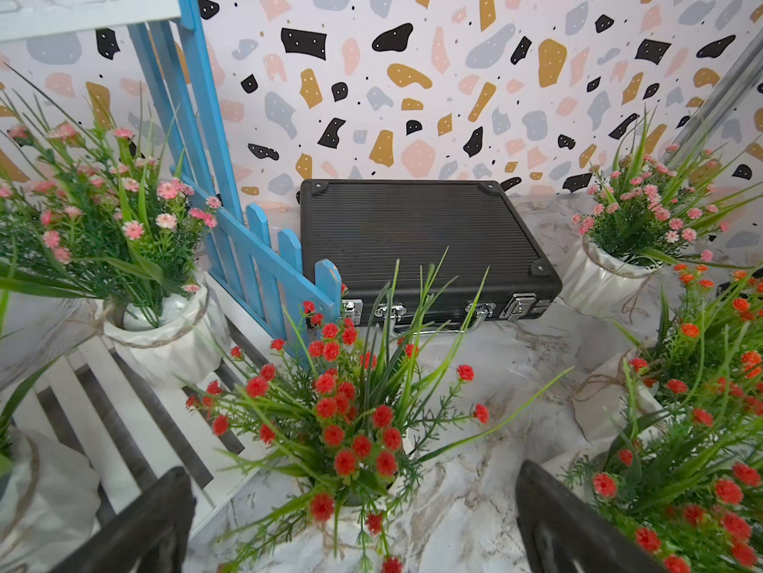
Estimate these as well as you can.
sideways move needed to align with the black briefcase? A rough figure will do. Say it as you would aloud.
Right two centimetres.

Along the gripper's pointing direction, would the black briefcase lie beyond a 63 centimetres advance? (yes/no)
No.

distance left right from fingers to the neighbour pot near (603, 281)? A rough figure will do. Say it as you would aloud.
Right twenty-nine centimetres.

